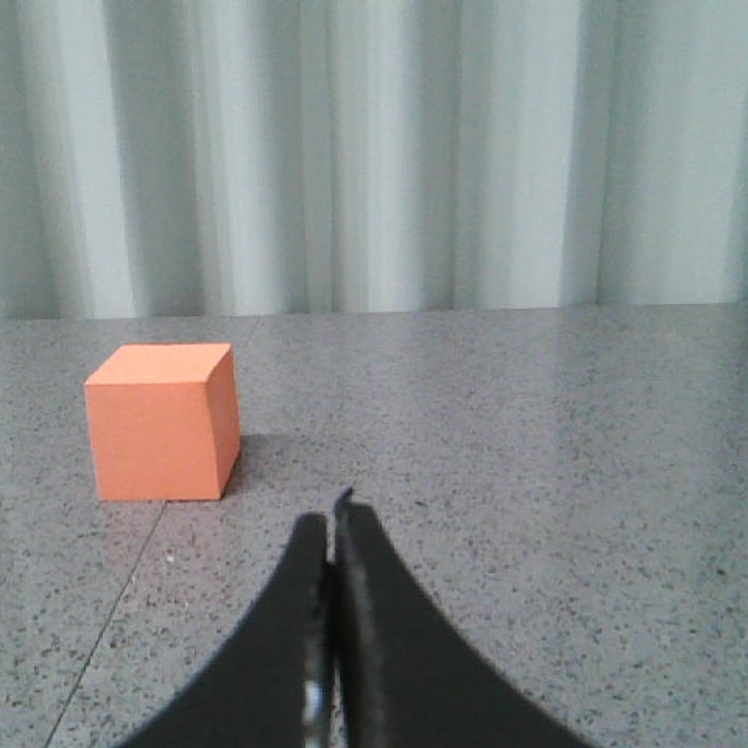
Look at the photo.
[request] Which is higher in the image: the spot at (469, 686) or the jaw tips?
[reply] the jaw tips
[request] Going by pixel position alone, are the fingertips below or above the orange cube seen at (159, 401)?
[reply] below
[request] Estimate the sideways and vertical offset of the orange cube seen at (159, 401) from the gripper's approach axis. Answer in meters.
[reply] 0.081 m to the left and 0.076 m down
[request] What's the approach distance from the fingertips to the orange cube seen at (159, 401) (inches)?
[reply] 9.2 in
